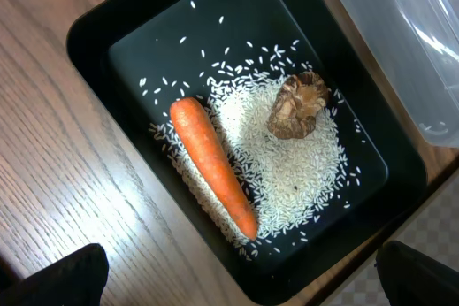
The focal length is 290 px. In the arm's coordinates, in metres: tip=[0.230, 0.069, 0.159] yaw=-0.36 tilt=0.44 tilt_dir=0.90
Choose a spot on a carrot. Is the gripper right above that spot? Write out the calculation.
Carrot: pixel (189, 117)
Going straight down, the gripper lands at: (217, 189)
Gap right in the image: about -0.022 m
Gap up in the image: about 0.059 m
Image right, in the arm's axes = (cos(yaw), sin(yaw)) = (cos(-0.36), sin(-0.36)) = (0.936, -0.352)
Image up, in the arm's axes = (-sin(yaw), cos(yaw)) = (0.352, 0.936)
Move = gap right * image right + gap up * image up = -0.022 * (0.936, -0.352) + 0.059 * (0.352, 0.936) = (0.000, 0.063) m
Goal = tip + move = (0.230, 0.069) + (0.000, 0.063) = (0.230, 0.132) m
Length of the move = sqrt(0.000^2 + 0.063^2) = 0.063 m
Lined up (within 0.02 m)? 0.063 >= 0.02, so no
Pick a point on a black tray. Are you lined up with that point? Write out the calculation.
Black tray: pixel (124, 48)
Going straight down, the gripper lands at: (217, 189)
Gap right in the image: about -0.079 m
Gap up in the image: about 0.120 m
Image right, in the arm's axes = (cos(yaw), sin(yaw)) = (cos(-0.36), sin(-0.36)) = (0.936, -0.352)
Image up, in the arm's axes = (-sin(yaw), cos(yaw)) = (0.352, 0.936)
Move = gap right * image right + gap up * image up = -0.079 * (0.936, -0.352) + 0.120 * (0.352, 0.936) = (-0.032, 0.140) m
Goal = tip + move = (0.230, 0.069) + (-0.032, 0.140) = (0.198, 0.209) m
Length of the move = sqrt((-0.032)^2 + 0.140^2) = 0.144 m
Lined up (within 0.02 m)? 0.144 >= 0.02, so no
